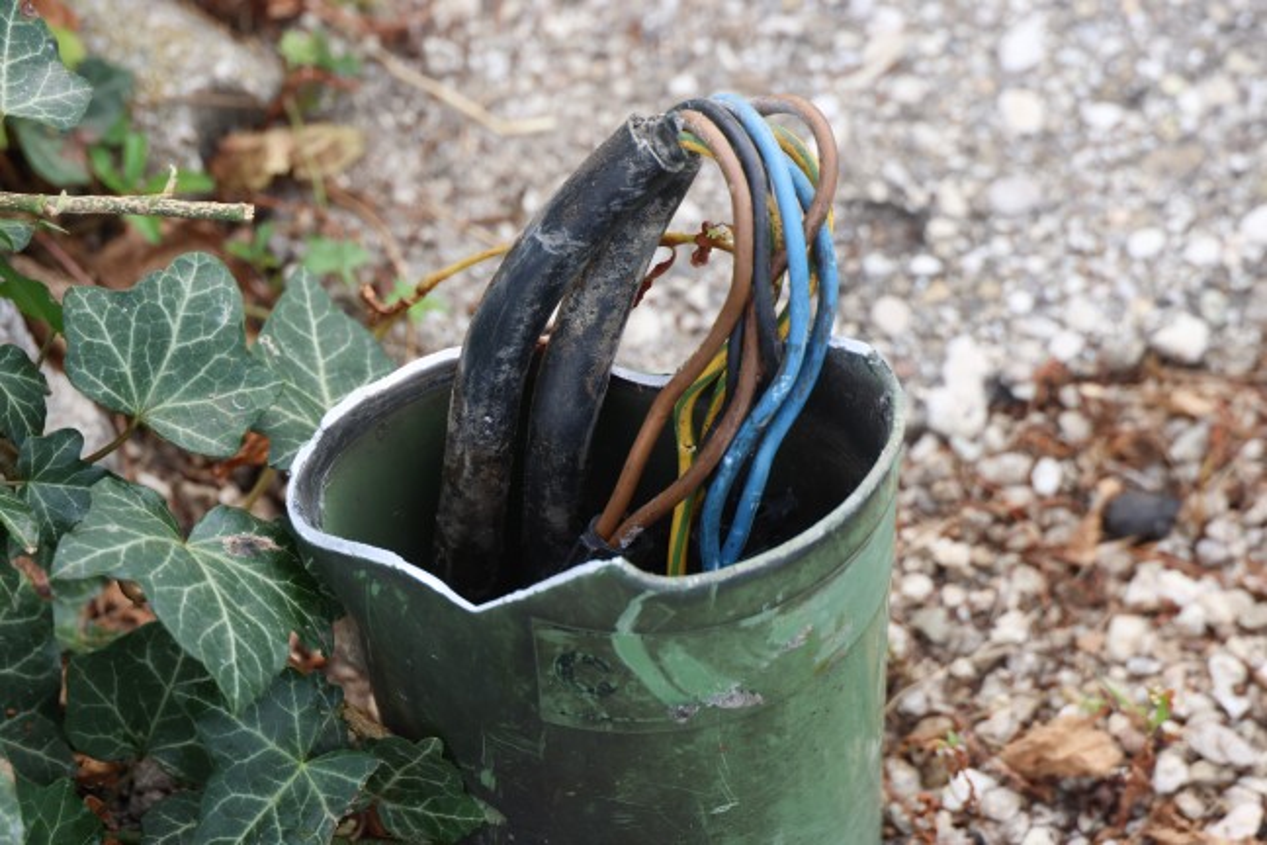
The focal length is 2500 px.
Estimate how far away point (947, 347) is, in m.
0.907
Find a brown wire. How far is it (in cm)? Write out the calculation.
Pixel: (712, 333)
Endpoints: (611, 536), (732, 149)
Span in pixels = √((732 − 611)² + (536 − 149)²) = 405 px
Real span ≈ 9.6 cm
Distance = focal length × real span ÷ span in pixels = 2500 × 9.6 ÷ 405 = 59.3 cm
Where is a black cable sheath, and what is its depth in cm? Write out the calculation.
Pixel: (519, 341)
Endpoints: (436, 572), (632, 118)
Span in pixels = √((632 − 436)² + (572 − 118)²) = 495 px
Real span ≈ 12.2 cm
Distance = focal length × real span ÷ span in pixels = 2500 × 12.2 ÷ 495 = 61.6 cm
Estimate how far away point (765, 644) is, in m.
0.598
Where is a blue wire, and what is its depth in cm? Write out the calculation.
Pixel: (794, 333)
Endpoints: (716, 568), (763, 118)
Span in pixels = √((763 − 716)² + (568 − 118)²) = 452 px
Real span ≈ 10.8 cm
Distance = focal length × real span ÷ span in pixels = 2500 × 10.8 ÷ 452 = 59.7 cm
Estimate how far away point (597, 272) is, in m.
0.619
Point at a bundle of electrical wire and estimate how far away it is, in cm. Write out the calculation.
Pixel: (587, 337)
Endpoints: (481, 595), (806, 102)
Span in pixels = √((806 − 481)² + (595 − 102)²) = 590 px
Real span ≈ 14.4 cm
Distance = focal length × real span ÷ span in pixels = 2500 × 14.4 ÷ 590 = 61.0 cm
